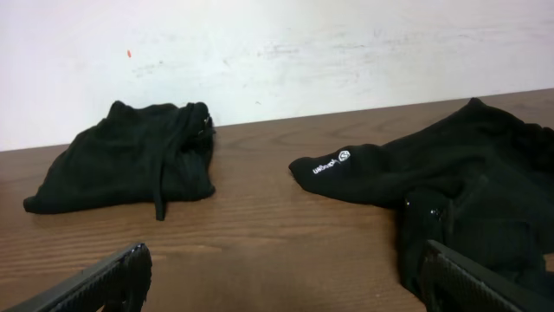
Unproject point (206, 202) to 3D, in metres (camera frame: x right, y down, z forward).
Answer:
(-0.102, 0.064, 0.393)

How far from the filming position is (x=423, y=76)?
62.0 cm

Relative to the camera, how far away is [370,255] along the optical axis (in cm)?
29.7

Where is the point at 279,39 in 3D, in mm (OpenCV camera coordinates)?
(0, -228, 546)

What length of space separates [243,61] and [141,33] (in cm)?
19.2

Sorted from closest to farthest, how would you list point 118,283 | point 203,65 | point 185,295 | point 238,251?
point 118,283, point 185,295, point 238,251, point 203,65

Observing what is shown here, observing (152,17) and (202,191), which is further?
(152,17)

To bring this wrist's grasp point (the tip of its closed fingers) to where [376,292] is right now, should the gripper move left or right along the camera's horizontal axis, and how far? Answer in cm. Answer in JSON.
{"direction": "right", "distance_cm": 9.1}

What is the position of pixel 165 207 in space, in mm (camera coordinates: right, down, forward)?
(-158, 71, 389)

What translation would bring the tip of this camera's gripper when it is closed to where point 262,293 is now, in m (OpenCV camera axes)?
(-0.015, 0.097, 0.173)

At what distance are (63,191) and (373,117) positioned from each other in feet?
1.836

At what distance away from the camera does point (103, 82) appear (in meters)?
0.544

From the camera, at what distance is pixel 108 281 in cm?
7.4

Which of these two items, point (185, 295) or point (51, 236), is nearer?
point (185, 295)

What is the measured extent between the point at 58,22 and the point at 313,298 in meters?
0.601

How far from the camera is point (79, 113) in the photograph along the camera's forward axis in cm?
56.6

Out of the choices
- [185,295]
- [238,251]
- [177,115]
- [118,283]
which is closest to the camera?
[118,283]

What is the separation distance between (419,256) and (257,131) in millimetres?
385

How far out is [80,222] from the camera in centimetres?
37.4

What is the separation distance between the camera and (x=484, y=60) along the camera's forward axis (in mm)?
620

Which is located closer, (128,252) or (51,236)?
(128,252)

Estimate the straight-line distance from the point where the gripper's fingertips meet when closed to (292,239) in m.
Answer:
0.237

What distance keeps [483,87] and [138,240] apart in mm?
769

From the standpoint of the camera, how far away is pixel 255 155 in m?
0.496

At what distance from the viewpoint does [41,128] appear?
0.571 meters

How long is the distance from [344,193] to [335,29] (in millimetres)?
348

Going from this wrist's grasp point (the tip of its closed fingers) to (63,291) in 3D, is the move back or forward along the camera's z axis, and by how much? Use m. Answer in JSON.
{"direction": "back", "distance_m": 0.033}
